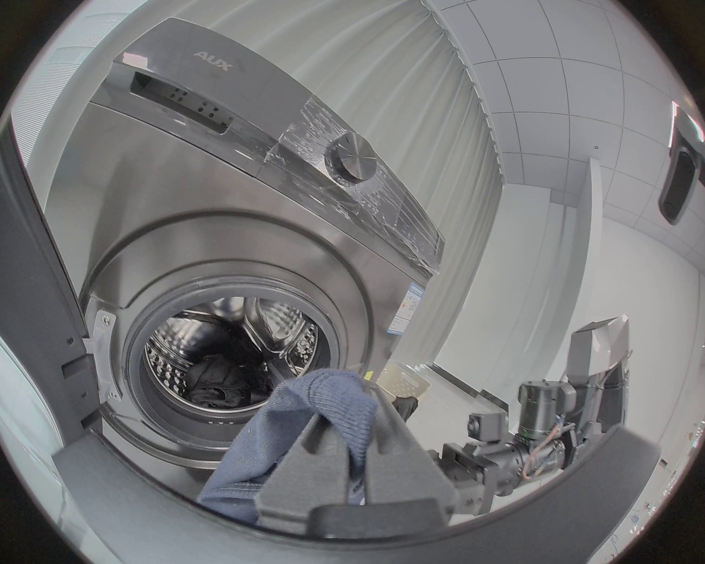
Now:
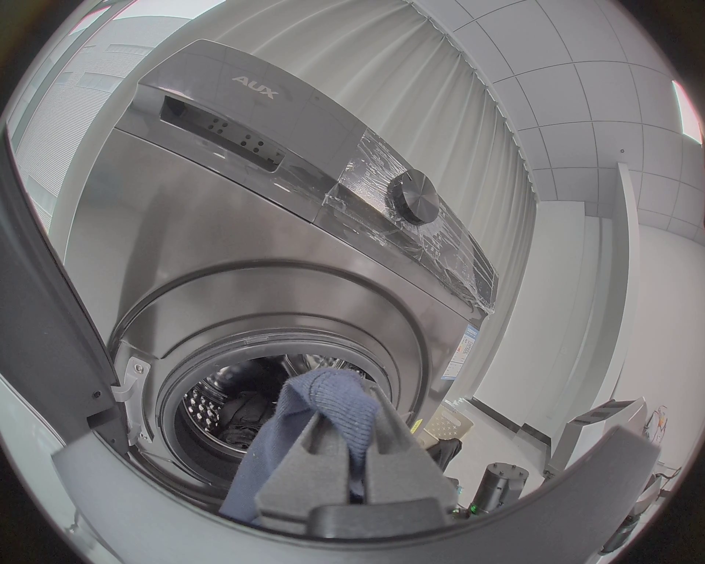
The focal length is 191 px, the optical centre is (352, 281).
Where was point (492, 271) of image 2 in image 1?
[438, 235]
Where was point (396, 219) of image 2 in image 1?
[333, 176]
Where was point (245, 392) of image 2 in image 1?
[209, 356]
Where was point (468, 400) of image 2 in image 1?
[429, 366]
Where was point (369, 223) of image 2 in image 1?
[308, 178]
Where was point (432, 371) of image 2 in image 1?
[377, 323]
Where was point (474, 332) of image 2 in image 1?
[419, 290]
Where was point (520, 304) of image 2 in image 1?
[479, 278]
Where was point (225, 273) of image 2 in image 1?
[180, 223]
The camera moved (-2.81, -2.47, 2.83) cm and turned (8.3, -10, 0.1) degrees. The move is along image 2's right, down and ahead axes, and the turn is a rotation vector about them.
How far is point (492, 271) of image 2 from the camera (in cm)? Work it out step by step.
In image 1: (438, 235)
Lens distortion: too large to triangulate
Estimated depth ≈ 31.4 cm
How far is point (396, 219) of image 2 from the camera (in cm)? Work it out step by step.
In image 1: (333, 176)
Lens distortion: too large to triangulate
Estimated depth ≈ 18.0 cm
